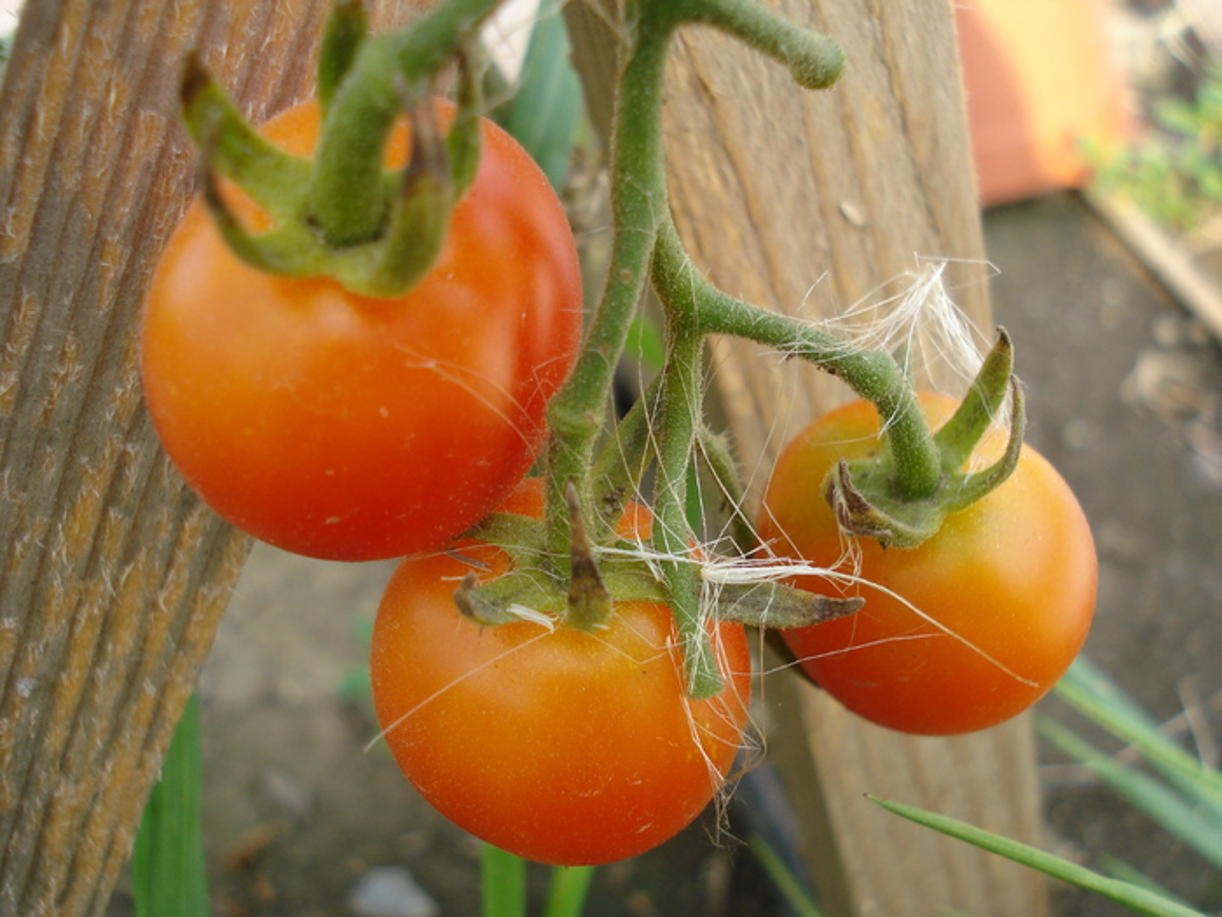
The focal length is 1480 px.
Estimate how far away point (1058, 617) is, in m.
0.125
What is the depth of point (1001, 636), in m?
0.124
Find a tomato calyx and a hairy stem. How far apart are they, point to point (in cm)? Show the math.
Tomato calyx: at (620, 584), depth ≈ 11.4 cm
Hairy stem: at (624, 282), depth ≈ 10.6 cm
Offset in the image plane ≈ 2.2 cm
Depth offset = 11.4 − 10.6 = 0.8 cm
Total distance = √(offset in the image plane² + depth offset²) = √(2.2² + 0.8²) = 2.3 cm
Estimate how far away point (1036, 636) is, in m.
0.125
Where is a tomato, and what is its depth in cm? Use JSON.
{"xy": [365, 369], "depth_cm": 9.5}
